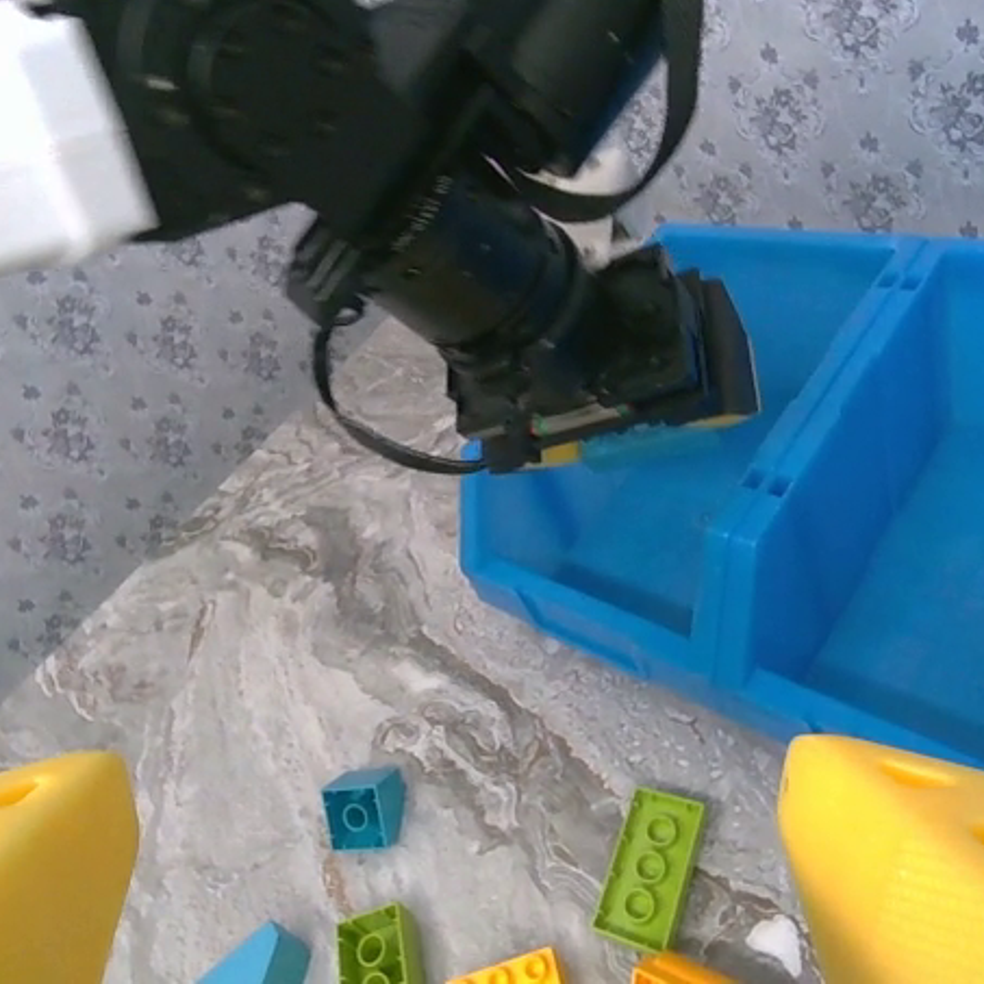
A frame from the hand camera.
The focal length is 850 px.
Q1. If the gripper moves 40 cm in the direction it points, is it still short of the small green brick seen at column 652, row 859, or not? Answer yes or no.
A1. No

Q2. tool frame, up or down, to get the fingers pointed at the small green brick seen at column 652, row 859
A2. Down

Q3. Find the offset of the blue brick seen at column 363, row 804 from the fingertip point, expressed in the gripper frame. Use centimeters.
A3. Left by 4.1 cm; down by 26.0 cm; forward by 23.8 cm

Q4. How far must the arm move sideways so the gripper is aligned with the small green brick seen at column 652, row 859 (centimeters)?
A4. Right by 8.8 cm

